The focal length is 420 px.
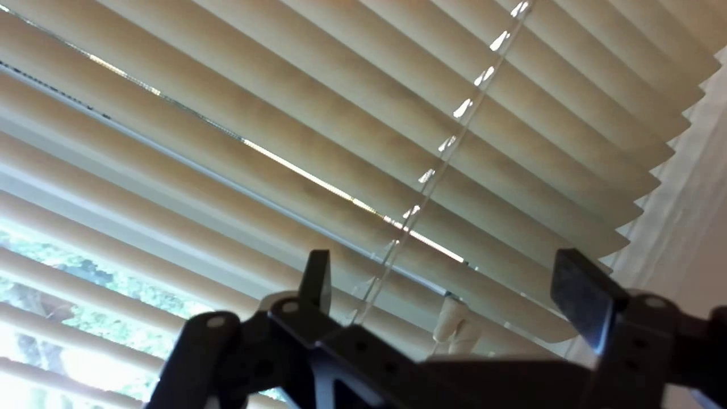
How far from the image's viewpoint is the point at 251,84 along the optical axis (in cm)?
17.6

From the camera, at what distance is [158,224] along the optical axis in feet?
0.59

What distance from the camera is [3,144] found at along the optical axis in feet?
0.53

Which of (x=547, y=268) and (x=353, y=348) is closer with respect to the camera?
(x=353, y=348)

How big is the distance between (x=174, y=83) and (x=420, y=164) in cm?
11.3

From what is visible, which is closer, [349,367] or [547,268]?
[349,367]

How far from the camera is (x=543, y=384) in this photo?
0.289 ft

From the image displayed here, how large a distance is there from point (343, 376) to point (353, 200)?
0.12m

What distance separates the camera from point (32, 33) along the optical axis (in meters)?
0.15

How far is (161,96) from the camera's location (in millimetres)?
172

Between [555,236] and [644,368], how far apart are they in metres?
0.15

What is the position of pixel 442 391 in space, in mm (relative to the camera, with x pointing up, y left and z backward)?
(-33, -14, -75)

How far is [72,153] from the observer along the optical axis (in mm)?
169

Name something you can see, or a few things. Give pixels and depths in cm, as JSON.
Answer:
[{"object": "slatted blinds", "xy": [341, 114], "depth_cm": 18.8}]

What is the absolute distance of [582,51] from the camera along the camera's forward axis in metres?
0.21

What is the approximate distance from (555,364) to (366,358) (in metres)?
0.04

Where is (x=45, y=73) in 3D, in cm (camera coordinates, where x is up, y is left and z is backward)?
(5.1, 12.2, -15.9)

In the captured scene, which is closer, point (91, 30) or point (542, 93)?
point (91, 30)
